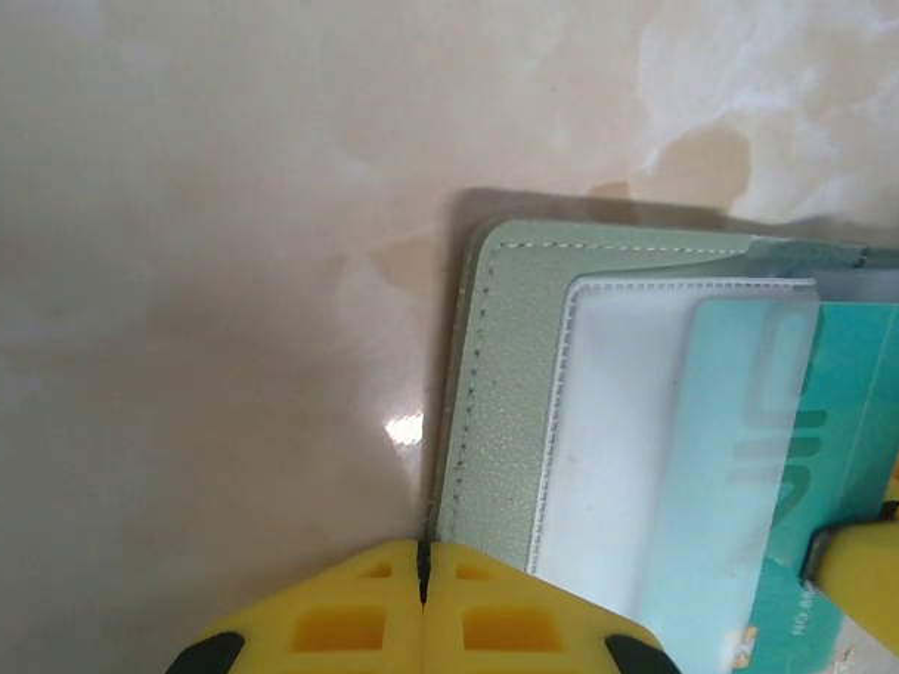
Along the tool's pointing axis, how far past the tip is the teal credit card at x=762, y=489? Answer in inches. About 0.8in along the axis.
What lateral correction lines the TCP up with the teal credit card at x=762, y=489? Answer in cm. 6.5cm right, more or less.
